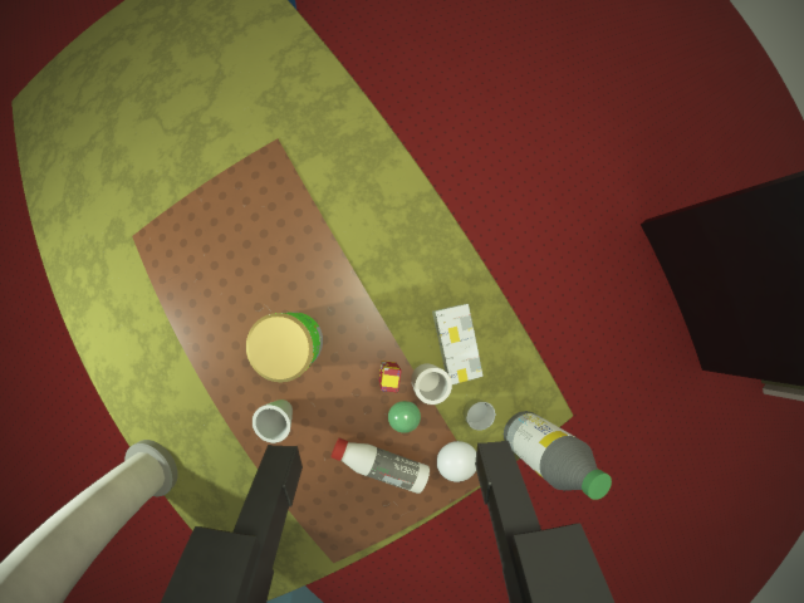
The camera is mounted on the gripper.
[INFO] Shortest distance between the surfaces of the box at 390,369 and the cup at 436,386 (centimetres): 2.1
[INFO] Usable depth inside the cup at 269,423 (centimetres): 6.5
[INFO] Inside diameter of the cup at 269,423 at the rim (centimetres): 3.9
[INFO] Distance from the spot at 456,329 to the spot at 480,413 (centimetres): 13.1
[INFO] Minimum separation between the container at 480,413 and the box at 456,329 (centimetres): 3.2
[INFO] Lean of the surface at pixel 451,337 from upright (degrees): 90
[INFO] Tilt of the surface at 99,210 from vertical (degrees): 90
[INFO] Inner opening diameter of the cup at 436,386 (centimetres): 3.6
